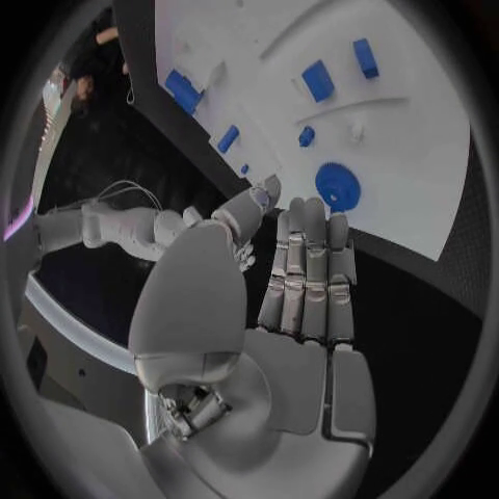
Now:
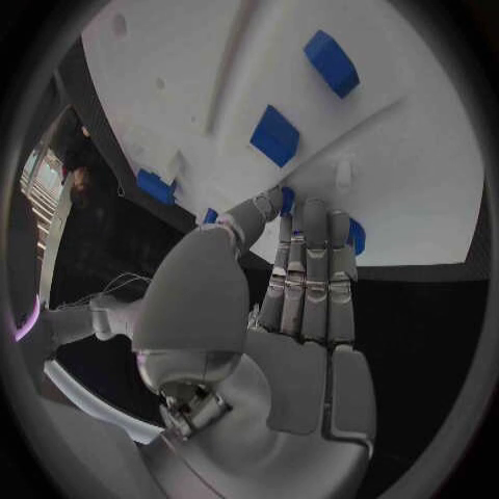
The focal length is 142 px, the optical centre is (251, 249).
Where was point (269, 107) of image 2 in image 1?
[320, 61]
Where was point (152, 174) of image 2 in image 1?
[184, 78]
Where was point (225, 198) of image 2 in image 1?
[250, 118]
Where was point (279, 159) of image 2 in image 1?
[316, 95]
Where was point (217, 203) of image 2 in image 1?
[242, 121]
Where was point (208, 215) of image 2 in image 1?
[231, 129]
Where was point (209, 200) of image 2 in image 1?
[235, 116]
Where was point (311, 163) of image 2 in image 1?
[334, 113]
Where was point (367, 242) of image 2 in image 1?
[360, 201]
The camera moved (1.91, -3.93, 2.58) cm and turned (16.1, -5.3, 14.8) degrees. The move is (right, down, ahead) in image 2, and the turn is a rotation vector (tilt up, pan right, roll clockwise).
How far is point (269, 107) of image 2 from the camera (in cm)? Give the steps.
Match in image 1: (320, 61)
Lens distortion: too large to triangulate
Depth ≈ 5.7 cm
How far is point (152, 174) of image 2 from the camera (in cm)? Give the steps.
Match in image 1: (184, 78)
Lens distortion: too large to triangulate
Depth ≈ 18.6 cm
